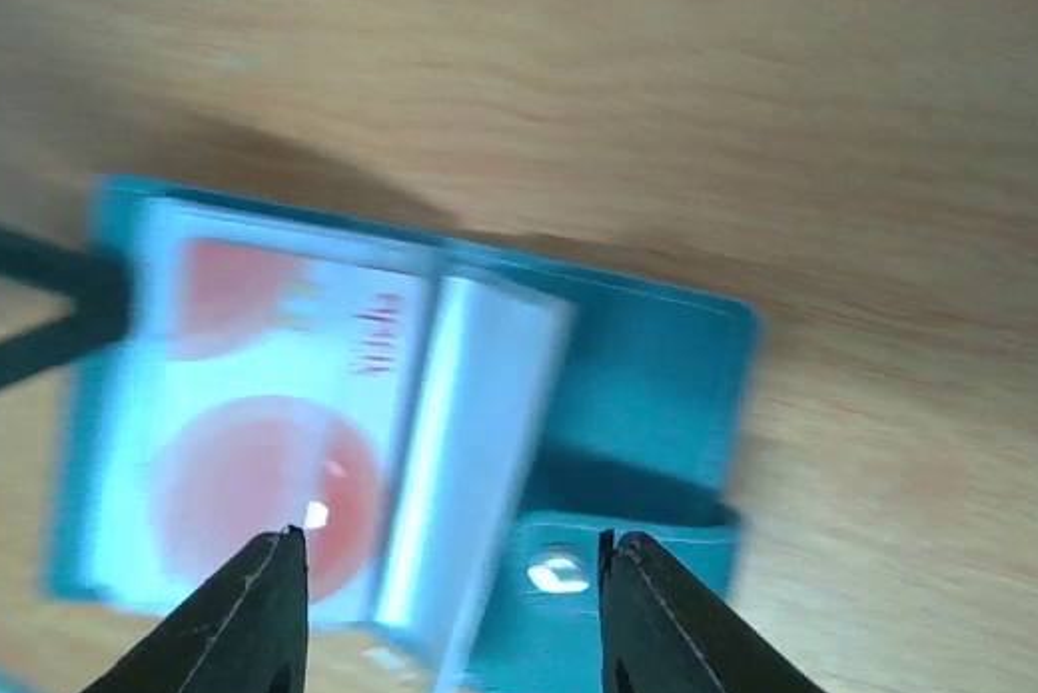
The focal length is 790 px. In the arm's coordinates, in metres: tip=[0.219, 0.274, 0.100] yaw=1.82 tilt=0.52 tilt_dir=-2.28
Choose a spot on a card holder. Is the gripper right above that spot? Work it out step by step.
Card holder: at (627, 446)
Where the gripper would land: (572, 438)
Offset right in the picture ≈ 0.012 m
Offset up in the picture ≈ -0.002 m
Picture right, in the arm's axes = (cos(yaw), sin(yaw)) = (cos(1.82), sin(1.82)) = (-0.247, 0.969)
Picture up, in the arm's axes = (-sin(yaw), cos(yaw)) = (-0.969, -0.247)
Move = offset right * picture right + offset up * picture up = 0.012 * (-0.247, 0.969) + (-0.002) * (-0.969, -0.247) = (-0.001, 0.012) m
Goal = tip + move = (0.219, 0.274) + (-0.001, 0.012) = (0.218, 0.286) m
Length of the move = sqrt((-0.001)^2 + 0.012^2) = 0.012 m
Lined up (within 0.02 m)? 0.012 < 0.02, so yes
